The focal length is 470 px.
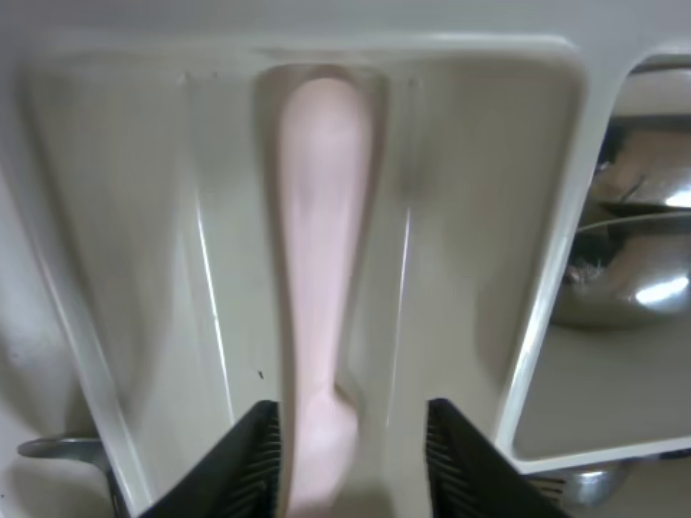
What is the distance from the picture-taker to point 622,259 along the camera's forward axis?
13.4 centimetres

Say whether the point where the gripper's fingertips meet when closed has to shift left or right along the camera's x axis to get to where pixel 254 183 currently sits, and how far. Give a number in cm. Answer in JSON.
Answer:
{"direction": "left", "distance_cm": 2.3}

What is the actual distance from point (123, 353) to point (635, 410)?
14.5 cm

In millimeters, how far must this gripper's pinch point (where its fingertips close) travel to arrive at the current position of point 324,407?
58

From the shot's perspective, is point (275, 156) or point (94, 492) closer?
point (275, 156)

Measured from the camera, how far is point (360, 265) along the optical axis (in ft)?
0.42

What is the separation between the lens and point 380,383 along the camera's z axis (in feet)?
0.50

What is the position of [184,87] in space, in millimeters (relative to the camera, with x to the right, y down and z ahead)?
(-34, -37, 100)

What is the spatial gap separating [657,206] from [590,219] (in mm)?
18

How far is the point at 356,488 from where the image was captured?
0.602 ft

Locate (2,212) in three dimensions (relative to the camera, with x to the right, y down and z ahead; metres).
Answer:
(-0.080, -0.011, 0.111)

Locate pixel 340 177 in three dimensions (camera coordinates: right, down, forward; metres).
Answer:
(-0.001, -0.019, 0.111)

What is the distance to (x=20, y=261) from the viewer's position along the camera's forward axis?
0.384 feet

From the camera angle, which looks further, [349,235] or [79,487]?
[79,487]

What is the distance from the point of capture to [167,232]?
119mm

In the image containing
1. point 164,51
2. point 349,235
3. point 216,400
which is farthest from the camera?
point 216,400

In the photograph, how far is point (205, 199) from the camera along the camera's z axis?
11.6 cm

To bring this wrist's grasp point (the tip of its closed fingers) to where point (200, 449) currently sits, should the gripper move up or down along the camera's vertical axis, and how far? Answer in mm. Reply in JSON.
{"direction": "down", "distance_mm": 31}

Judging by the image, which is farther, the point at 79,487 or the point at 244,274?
the point at 79,487

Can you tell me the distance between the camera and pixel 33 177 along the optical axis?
0.353 ft

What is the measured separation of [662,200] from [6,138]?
16.3 centimetres

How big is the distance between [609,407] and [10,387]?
0.558 feet

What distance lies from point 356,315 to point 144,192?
6.5 cm

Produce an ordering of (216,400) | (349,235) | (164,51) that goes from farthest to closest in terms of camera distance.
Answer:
(216,400)
(349,235)
(164,51)

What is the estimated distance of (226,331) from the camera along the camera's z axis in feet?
0.45

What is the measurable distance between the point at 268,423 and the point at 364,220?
5.7 cm

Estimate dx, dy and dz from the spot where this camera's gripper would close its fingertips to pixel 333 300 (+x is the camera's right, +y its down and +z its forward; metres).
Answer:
(-0.005, -0.023, 0.034)
